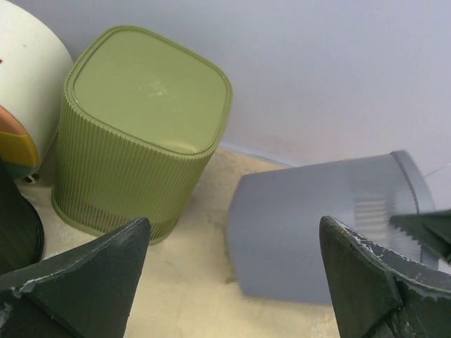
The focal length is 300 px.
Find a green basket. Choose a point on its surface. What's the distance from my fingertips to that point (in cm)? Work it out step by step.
Where the fingertips would meet: at (235, 221), depth ≈ 14.8 cm
Green basket: at (148, 100), depth ≈ 38.9 cm
Ahead = object depth − fingertip depth = 38.9 − 14.8 = 24.1 cm
Right of the fingertips ≈ -12.4 cm
Down from the fingertips ≈ -11.6 cm
Straight-line distance = √(ahead² + right² + down²) = √(24.1² + (-12.4)² + (-11.6)²) = 29.5 cm
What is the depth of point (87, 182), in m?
0.436
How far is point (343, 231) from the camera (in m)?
0.119
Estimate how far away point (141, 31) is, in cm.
44.2
